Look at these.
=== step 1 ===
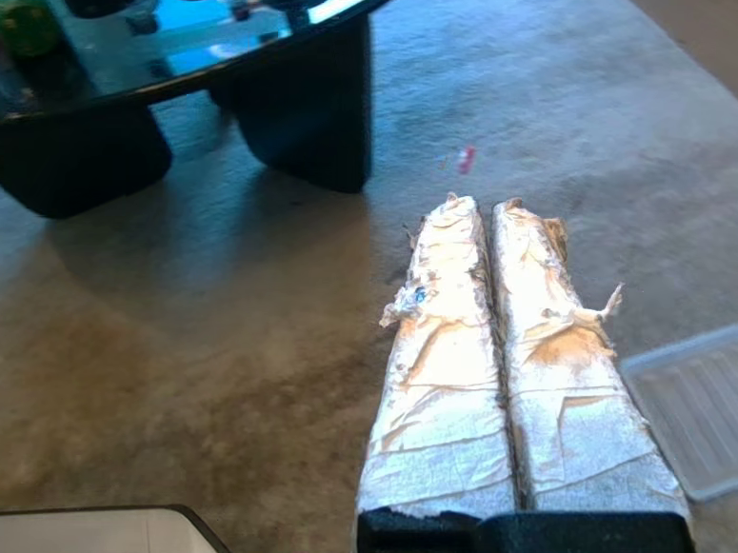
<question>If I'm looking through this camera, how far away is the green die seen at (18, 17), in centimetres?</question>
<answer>Estimated at 55.5 centimeters.</answer>
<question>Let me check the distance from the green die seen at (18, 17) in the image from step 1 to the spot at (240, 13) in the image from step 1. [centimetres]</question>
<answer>The distance is about 18.7 centimeters.</answer>
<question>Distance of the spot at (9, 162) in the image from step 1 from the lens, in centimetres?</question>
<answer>About 99.7 centimeters from the camera.</answer>
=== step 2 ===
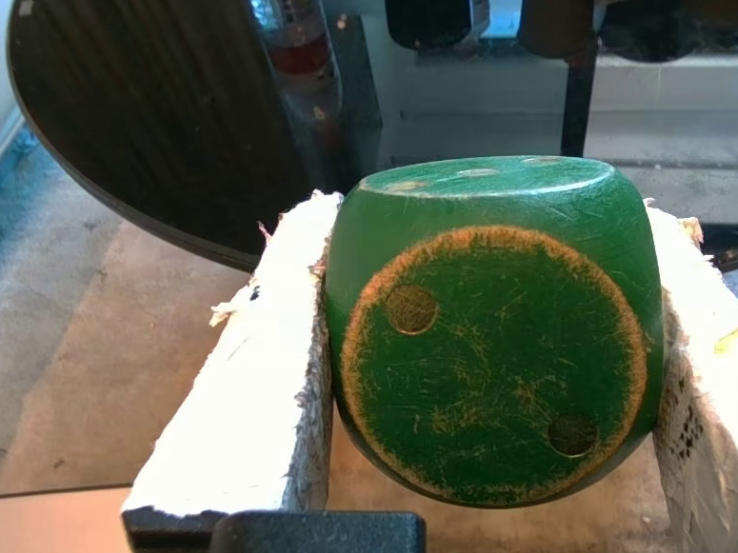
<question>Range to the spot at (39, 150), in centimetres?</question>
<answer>Somewhere near 120.3 centimeters.</answer>
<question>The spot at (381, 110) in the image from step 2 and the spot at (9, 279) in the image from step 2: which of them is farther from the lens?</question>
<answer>Looks like the spot at (9, 279) in the image from step 2.</answer>
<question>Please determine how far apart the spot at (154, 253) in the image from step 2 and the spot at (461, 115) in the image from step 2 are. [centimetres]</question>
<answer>Around 70.3 centimeters, point to point.</answer>
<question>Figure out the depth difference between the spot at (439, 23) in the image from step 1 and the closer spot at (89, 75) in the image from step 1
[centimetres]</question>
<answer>That's about 78.7 centimeters.</answer>
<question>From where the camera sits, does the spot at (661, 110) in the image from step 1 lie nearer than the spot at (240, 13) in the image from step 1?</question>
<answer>No</answer>
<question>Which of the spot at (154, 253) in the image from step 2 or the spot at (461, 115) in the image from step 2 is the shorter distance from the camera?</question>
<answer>the spot at (461, 115) in the image from step 2</answer>
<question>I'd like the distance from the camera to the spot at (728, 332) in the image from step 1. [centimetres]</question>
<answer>Depth: 78.9 centimeters.</answer>
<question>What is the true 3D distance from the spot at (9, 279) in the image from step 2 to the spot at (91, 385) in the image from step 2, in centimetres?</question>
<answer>27.5 centimeters or so.</answer>
